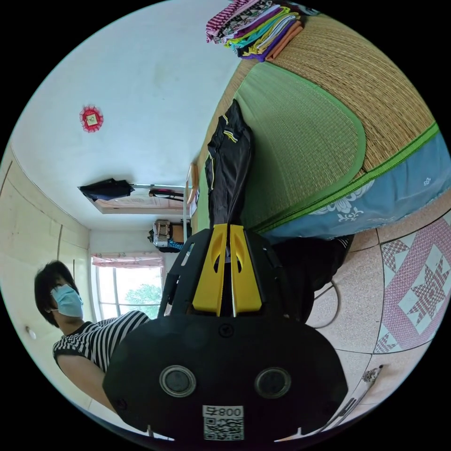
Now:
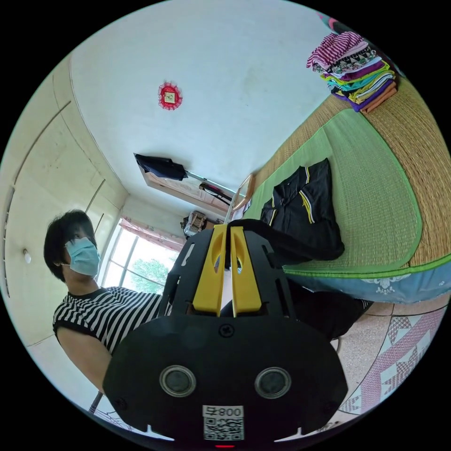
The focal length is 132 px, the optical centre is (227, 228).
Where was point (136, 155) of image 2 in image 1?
[80, 188]
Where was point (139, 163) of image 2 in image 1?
[86, 195]
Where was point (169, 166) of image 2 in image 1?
[113, 185]
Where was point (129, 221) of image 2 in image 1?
[100, 256]
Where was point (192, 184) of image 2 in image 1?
[142, 195]
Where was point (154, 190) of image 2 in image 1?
[110, 216]
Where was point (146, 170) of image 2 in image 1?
[94, 199]
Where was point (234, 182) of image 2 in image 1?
[179, 177]
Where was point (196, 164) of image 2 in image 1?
[138, 174]
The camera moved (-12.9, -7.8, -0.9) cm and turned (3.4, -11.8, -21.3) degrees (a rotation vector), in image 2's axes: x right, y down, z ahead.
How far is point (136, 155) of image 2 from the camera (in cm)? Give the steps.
In image 1: (80, 188)
Lens distortion: too large to triangulate
Estimated depth ≈ 178.9 cm
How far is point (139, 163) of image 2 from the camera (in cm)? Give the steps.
In image 1: (86, 195)
Lens distortion: too large to triangulate
Estimated depth ≈ 186.5 cm
